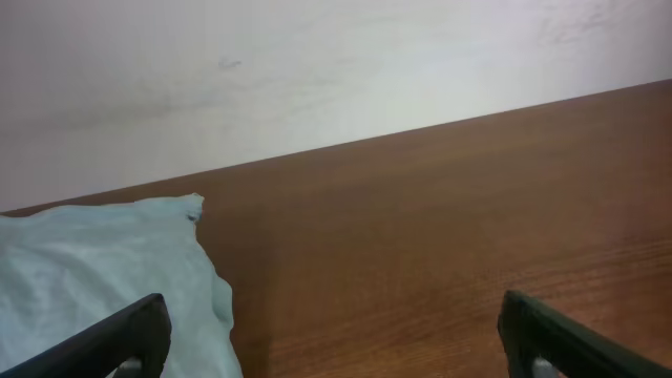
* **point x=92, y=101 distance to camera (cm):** 52.9
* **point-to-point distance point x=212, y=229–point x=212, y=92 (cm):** 23.8
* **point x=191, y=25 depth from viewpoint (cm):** 50.5
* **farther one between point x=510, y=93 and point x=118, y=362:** point x=510, y=93
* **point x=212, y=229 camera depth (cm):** 44.8
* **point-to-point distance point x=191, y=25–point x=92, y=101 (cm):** 19.8
